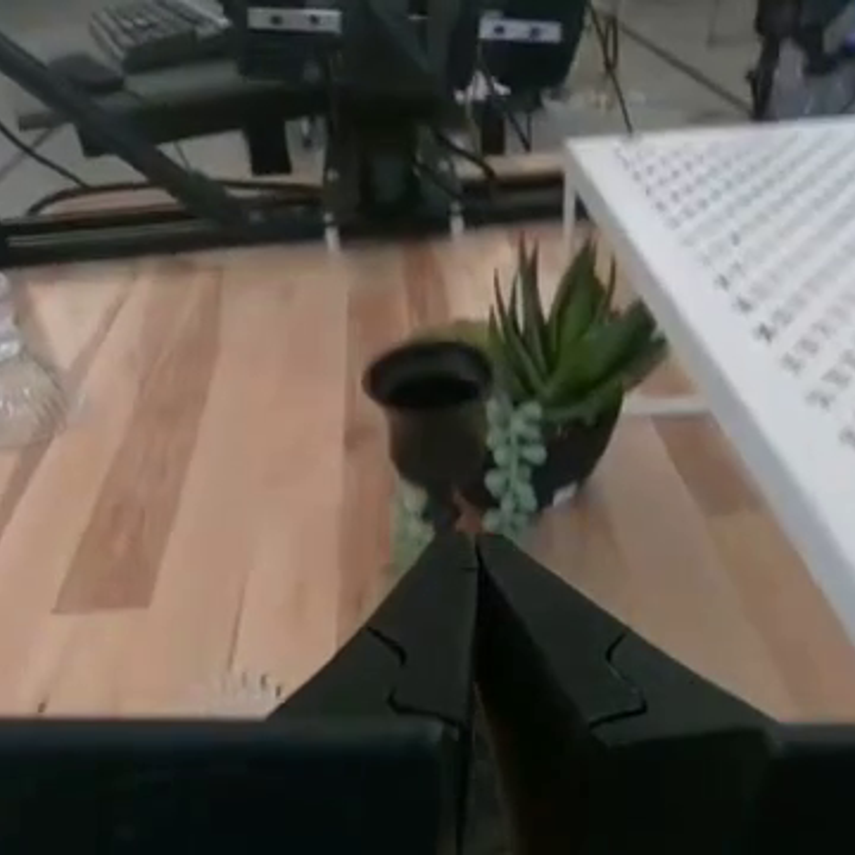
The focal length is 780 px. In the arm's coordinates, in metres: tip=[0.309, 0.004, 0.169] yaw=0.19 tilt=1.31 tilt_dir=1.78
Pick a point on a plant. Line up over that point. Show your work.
Plant: pixel (575, 352)
Going straight down, the gripper lands: below the image
Error right in the image ≈ 0.056 m
Error up in the image ≈ 0.201 m
Image right, in the arm's axes = (cos(yaw), sin(yaw)) = (cos(0.19), sin(0.19)) = (0.982, 0.189)
Image up, in the arm's axes = (-sin(yaw), cos(yaw)) = (-0.189, 0.982)
Move = error right × image right + error up × image up = 0.056 × (0.982, 0.189) + 0.201 × (-0.189, 0.982) = (0.017, 0.208) m
New position = tip + move = (0.309, 0.004) + (0.017, 0.208) = (0.326, 0.212) m
Distance to move = √(0.017² + 0.208²) = 0.209 m
Lined up before the move (within 0.02 m)? 0.209 ≥ 0.02, so no
